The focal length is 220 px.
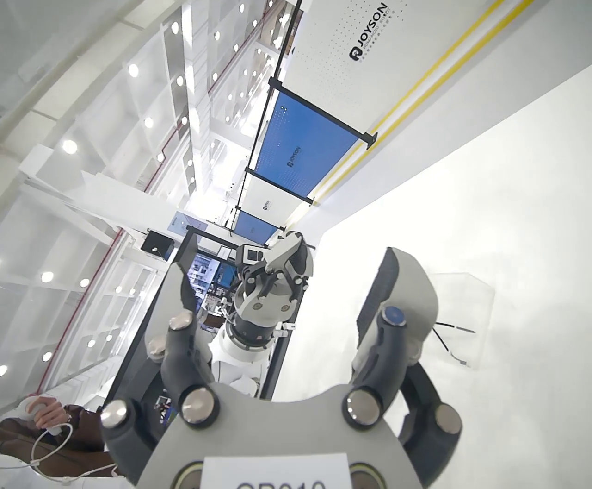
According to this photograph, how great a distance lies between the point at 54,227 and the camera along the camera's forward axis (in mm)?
2141

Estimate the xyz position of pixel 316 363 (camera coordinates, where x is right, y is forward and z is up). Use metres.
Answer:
(0.052, 0.467, -0.282)

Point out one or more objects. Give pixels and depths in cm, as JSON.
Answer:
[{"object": "tray", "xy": [467, 296], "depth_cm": 25.2}]

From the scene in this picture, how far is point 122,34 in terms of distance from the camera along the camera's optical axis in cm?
185.4

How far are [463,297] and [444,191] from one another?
177 mm

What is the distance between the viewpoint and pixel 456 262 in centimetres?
28.4

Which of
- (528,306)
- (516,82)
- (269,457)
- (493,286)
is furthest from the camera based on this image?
(516,82)

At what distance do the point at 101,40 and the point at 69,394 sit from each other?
4213 millimetres

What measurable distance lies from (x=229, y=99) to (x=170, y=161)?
1194 mm

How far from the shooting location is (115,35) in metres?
1.835

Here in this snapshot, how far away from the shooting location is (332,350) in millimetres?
444

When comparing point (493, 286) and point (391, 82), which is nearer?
point (493, 286)

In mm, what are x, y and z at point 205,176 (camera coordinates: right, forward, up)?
(-1294, 3354, 817)

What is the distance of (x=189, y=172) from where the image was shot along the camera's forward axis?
3418mm

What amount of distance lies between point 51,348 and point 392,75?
442.5 cm

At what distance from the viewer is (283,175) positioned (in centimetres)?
179.7

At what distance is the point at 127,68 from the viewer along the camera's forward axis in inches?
85.53

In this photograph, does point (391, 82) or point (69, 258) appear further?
point (69, 258)
